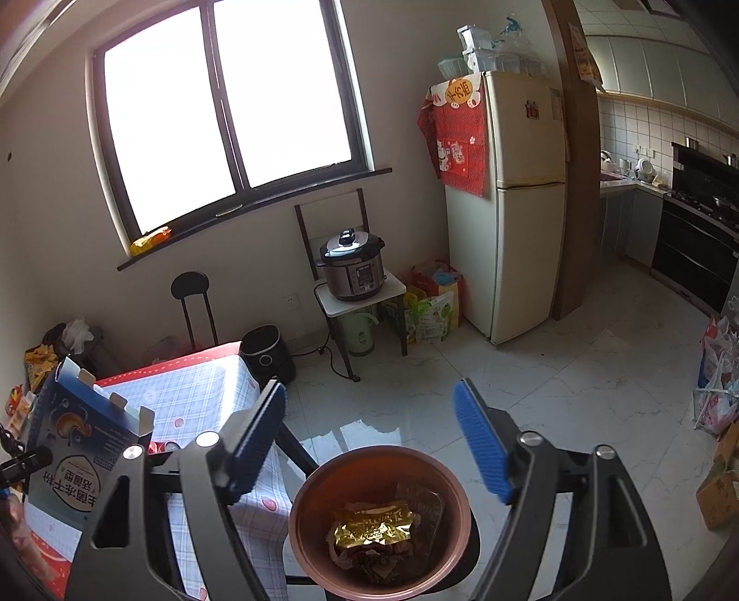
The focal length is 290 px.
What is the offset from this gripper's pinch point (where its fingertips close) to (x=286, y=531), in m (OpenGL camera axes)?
(-0.127, -0.309, -0.195)

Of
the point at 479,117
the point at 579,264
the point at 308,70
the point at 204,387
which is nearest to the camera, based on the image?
the point at 204,387

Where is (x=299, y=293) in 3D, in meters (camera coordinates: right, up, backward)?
(-0.398, 0.080, -1.616)

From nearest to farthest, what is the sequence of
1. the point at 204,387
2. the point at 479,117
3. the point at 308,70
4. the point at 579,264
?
the point at 204,387
the point at 479,117
the point at 308,70
the point at 579,264

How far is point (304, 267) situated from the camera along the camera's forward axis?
1551 mm

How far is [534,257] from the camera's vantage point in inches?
48.80

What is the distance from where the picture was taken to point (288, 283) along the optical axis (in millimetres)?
1558

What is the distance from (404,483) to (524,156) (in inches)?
48.72

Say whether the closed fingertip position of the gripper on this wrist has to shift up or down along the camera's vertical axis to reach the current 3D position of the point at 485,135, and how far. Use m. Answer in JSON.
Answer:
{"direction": "up", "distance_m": 0.750}

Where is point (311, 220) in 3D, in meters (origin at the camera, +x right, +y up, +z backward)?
(-0.294, 0.458, -1.428)

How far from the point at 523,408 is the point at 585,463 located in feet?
4.332

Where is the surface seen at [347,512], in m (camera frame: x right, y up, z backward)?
(-0.037, -0.361, -0.406)

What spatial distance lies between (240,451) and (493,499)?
1142 millimetres

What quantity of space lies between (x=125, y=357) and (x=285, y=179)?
1500 millimetres

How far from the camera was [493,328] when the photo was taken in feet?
4.697

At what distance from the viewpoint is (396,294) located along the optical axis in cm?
132.1

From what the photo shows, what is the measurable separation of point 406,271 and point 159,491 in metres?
1.769

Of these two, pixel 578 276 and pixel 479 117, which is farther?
pixel 578 276

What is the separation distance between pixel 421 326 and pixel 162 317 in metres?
1.499

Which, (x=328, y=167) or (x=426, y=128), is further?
(x=328, y=167)

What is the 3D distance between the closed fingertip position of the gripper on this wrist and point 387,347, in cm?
154.8

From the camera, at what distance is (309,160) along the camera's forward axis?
1423 mm

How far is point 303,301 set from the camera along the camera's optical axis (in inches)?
64.79

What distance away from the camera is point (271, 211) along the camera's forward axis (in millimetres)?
1328

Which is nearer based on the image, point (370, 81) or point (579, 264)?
point (370, 81)

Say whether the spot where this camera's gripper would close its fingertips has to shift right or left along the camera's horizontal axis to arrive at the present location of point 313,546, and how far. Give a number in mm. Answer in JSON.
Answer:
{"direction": "left", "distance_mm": 85}

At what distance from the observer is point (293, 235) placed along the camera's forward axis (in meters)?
1.437
